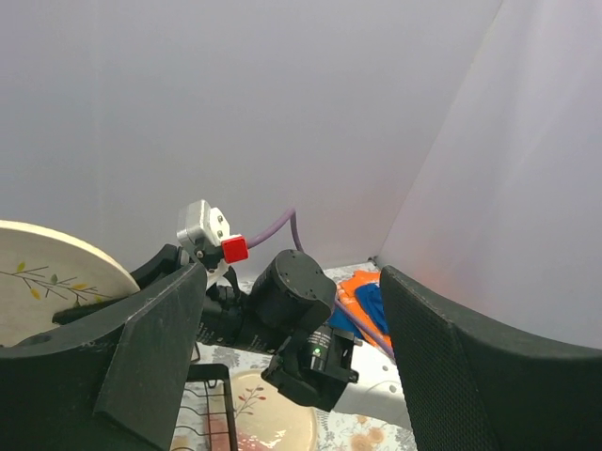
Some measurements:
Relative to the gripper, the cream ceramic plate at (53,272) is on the left.
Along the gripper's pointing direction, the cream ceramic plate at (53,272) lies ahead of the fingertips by 8.0 centimeters.
